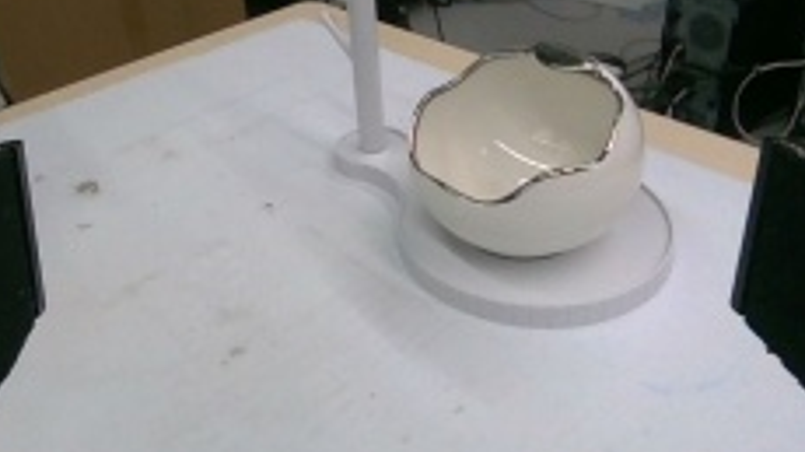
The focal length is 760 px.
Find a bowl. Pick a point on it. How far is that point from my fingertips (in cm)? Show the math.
Where the fingertips would meet: at (363, 183), depth ≈ 11.2 cm
Bowl: at (530, 131), depth ≈ 47.5 cm
Forward = object depth - fingertip depth = 47.5 - 11.2 = 36.3 cm
Right of the fingertips ≈ 13.3 cm
Down from the fingertips ≈ -1.1 cm
Straight-line distance = √(forward² + right² + down²) = √(36.3² + 13.3² + (-1.1)²) = 38.7 cm
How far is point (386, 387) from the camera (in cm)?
39.0
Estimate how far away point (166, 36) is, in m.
2.26
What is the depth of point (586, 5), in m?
2.57
